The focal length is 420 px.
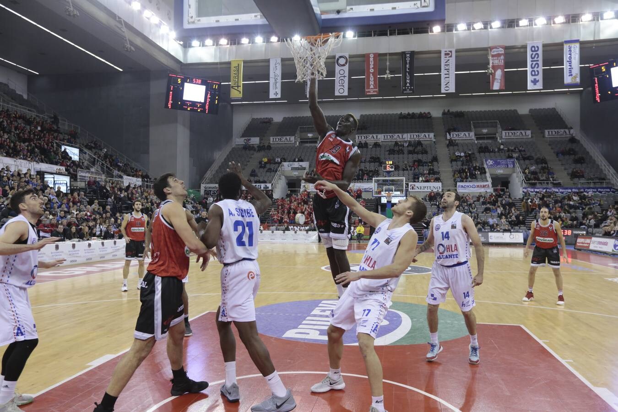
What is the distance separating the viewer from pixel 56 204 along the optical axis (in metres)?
16.8

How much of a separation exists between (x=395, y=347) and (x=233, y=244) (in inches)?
114

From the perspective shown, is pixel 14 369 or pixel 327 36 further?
pixel 327 36

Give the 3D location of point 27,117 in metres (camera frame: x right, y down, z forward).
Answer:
(-16.24, -5.10, 24.42)

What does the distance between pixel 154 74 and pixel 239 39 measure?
665 cm

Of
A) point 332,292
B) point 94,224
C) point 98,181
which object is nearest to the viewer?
point 332,292

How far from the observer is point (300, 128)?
39812 mm

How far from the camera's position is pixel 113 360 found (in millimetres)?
4891

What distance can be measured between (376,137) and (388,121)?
7.28 ft

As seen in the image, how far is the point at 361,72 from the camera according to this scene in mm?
31859

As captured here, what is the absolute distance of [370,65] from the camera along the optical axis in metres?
25.8

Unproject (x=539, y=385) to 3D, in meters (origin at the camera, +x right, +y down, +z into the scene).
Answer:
(2.31, 1.79, 4.23)

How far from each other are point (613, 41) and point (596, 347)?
2694cm

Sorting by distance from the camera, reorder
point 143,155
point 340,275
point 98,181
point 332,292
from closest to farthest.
point 340,275 < point 332,292 < point 98,181 < point 143,155

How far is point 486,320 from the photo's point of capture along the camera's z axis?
23.1 feet

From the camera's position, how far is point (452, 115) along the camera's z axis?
1517 inches

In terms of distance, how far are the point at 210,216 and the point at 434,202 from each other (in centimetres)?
2641

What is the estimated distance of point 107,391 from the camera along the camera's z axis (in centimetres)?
329

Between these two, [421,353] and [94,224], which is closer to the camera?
[421,353]

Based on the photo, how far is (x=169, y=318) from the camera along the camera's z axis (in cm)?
360

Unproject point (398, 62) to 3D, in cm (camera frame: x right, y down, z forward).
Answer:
(625, -1002, 2959)

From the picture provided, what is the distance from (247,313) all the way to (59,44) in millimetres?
27928

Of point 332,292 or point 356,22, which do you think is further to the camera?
point 356,22
